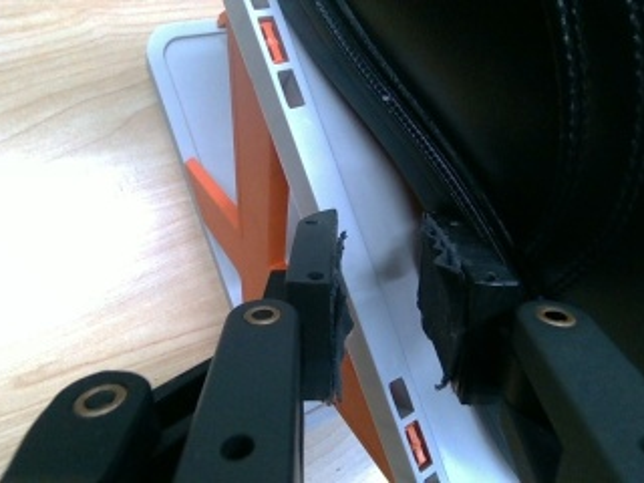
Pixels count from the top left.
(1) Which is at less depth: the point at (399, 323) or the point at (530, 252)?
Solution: Pretty sure it's the point at (530, 252).
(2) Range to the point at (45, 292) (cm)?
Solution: Estimated at 23.5 centimeters.
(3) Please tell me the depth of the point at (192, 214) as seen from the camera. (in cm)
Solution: Roughly 26.6 centimeters from the viewpoint.
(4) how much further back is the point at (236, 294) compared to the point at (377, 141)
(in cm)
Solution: Approximately 13.9 centimeters.
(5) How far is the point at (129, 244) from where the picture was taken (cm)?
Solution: The depth is 25.3 centimeters.
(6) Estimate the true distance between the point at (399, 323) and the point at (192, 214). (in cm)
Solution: Best guess: 18.6 centimeters.
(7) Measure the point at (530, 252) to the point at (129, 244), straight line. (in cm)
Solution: approx 22.3 centimeters
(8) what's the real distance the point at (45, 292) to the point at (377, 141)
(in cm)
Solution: roughly 20.5 centimeters
